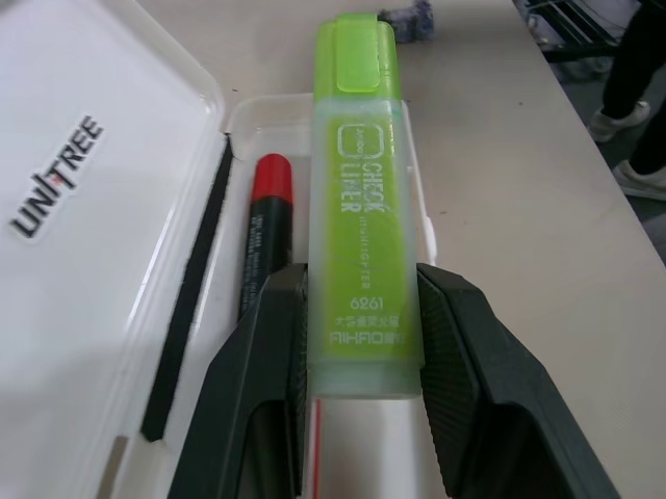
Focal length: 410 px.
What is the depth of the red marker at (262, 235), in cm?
15.3
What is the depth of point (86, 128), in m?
0.135
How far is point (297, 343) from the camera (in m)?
0.067
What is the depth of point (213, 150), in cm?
18.6
